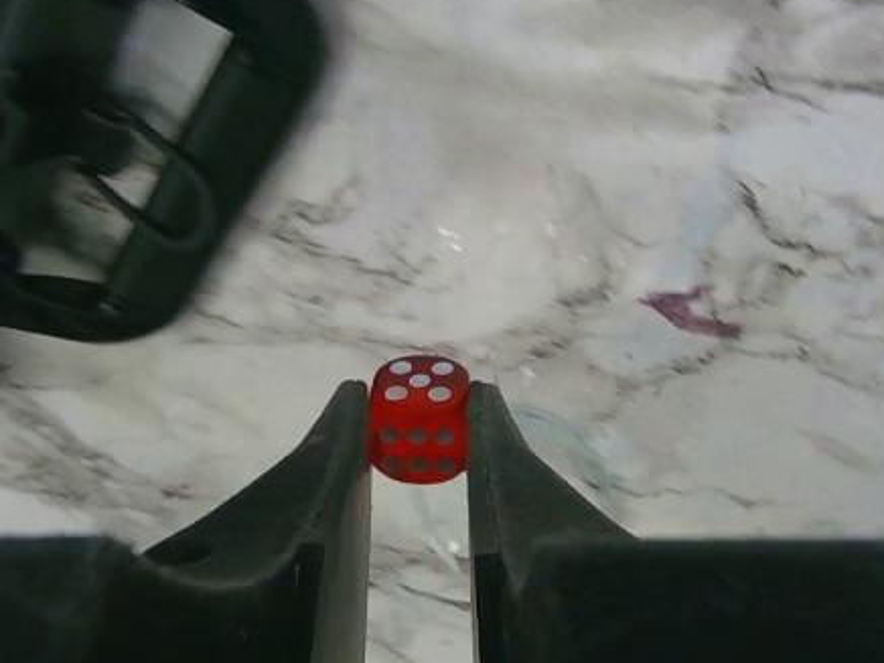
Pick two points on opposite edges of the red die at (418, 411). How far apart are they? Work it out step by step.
Real size: about 2.3 cm
Endpoints: (416, 483), (420, 356)
Size in pixels = sqrt((420 - 416)^2 + (483 - 356)^2) = 127 px
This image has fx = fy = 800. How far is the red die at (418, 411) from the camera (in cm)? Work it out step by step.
Distance = focal length * real size / size in pixels = 800 * 2.3 / 127 = 14.5 cm
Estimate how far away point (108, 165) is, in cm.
22.7
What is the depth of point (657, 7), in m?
0.195
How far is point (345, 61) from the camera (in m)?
0.223
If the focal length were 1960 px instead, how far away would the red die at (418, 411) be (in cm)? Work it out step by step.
Distance = focal length * real size / size in pixels = 1960 * 2.3 / 127 = 35.5 cm
